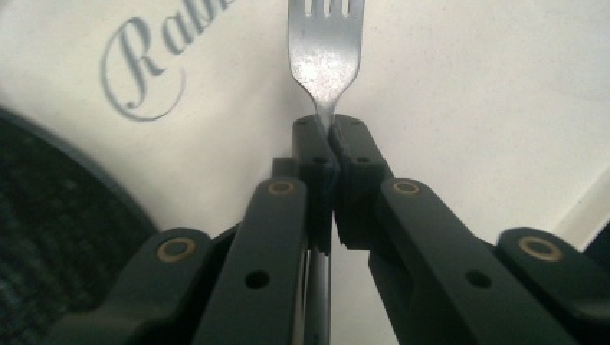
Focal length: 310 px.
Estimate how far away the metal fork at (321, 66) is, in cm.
11.1
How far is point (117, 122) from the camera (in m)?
0.119
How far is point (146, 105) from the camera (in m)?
0.120
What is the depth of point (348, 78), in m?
0.110
